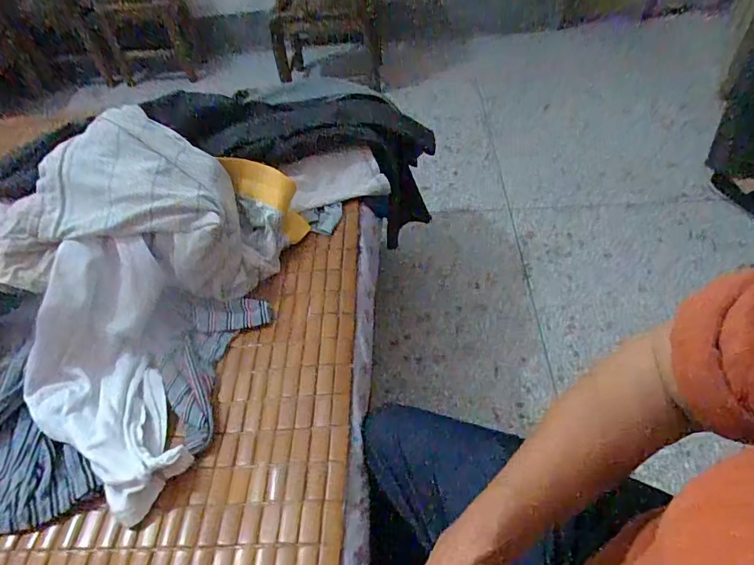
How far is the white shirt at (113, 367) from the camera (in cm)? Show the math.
Edges: (83, 239), (126, 527)
Real size ~ 34.8 cm
Apparent size = sqrt((126 - 83)**2 + (527 - 239)**2) = 291 px
Focal length ~ 490 px
Distance from the camera = focal length * real size / apparent size = 490 * 34.8 / 291 = 58.6 cm
